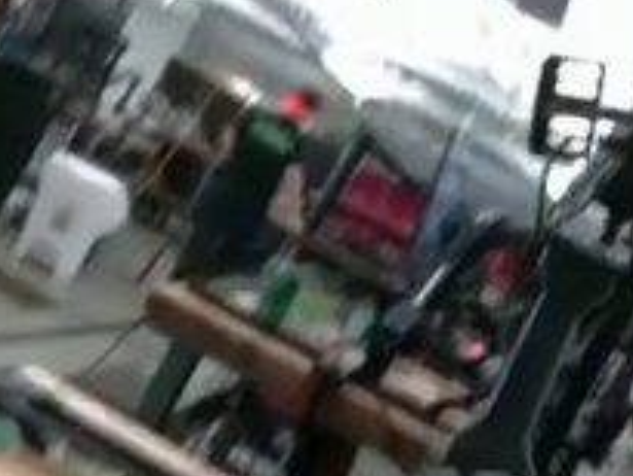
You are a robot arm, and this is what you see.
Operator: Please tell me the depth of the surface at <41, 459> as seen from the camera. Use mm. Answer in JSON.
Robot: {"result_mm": 749}
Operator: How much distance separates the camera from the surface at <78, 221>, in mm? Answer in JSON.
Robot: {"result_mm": 5495}
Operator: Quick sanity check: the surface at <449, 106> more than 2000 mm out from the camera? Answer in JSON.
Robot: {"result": true}
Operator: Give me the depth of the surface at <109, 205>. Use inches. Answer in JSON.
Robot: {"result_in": 215.9}
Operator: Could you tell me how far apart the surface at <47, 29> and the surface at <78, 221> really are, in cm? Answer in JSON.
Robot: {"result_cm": 101.6}
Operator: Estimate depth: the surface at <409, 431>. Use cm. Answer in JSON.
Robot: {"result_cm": 175.7}
